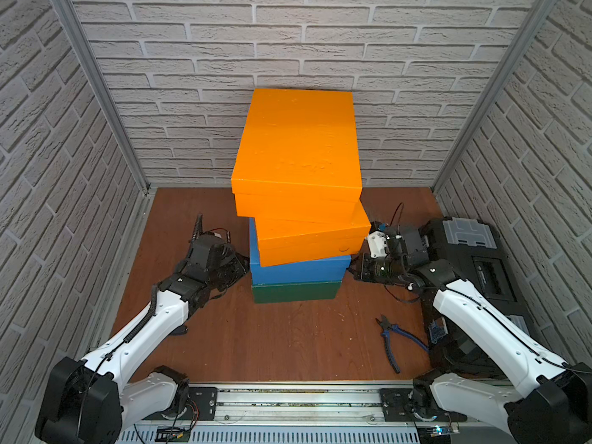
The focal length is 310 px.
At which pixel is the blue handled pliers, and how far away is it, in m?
(387, 326), 0.872 m
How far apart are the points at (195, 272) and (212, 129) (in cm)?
60.6
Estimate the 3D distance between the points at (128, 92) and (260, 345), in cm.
86.6
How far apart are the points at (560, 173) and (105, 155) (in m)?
1.255
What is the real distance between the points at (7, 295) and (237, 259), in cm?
47.5
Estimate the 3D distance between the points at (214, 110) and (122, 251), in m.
0.593
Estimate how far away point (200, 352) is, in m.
0.836
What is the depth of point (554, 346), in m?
0.741
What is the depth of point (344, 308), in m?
0.921
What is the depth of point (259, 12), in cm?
79.0
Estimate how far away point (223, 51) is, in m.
0.872
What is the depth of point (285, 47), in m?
0.860
